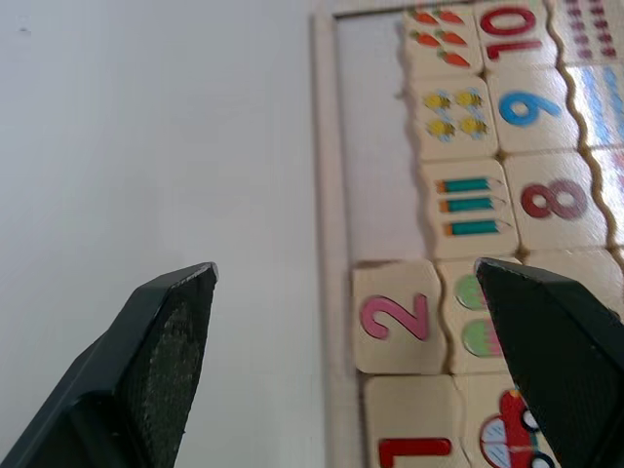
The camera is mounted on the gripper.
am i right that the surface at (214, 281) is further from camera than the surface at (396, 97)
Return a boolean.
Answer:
false
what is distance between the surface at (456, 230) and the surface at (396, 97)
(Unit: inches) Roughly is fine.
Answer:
2 inches
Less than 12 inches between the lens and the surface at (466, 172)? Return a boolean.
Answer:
true
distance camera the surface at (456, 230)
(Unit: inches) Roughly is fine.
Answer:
5 inches
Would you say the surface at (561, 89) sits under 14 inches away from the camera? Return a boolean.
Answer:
true
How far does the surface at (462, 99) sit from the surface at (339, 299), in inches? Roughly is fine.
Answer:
3 inches
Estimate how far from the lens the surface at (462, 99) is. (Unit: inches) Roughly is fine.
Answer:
6 inches
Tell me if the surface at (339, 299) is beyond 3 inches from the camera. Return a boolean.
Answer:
true
